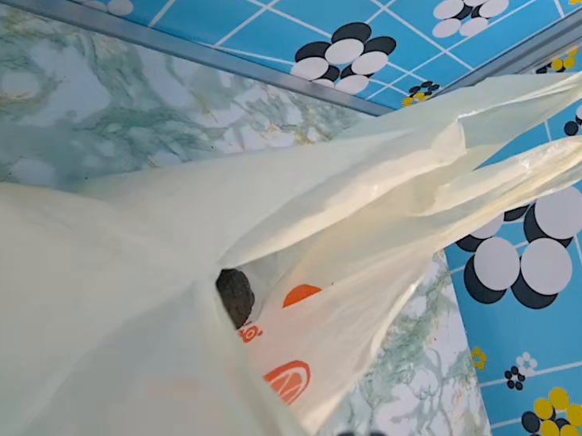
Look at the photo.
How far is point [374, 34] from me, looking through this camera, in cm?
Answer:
68.2 cm
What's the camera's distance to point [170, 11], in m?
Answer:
0.580 m
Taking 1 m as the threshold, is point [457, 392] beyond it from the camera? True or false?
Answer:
False
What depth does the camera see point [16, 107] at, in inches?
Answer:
18.1 in
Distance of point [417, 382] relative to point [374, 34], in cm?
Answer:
43.2 cm
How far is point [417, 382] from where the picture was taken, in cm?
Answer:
69.9 cm
